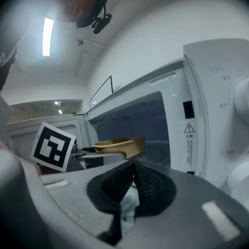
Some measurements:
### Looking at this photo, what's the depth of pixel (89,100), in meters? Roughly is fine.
2.57 m.

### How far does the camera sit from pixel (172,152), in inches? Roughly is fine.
4 in.

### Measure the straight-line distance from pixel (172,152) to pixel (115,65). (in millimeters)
1620 mm.

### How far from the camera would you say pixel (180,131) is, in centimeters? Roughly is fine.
8 cm.

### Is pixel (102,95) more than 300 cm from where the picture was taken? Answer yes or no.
No.

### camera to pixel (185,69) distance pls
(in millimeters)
63 mm.

